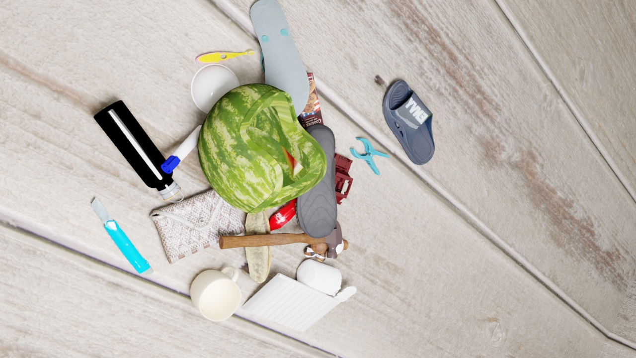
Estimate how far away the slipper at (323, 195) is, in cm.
105.5
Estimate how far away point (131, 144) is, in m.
0.877
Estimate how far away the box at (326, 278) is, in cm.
119.2
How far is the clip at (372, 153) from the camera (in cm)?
122.3
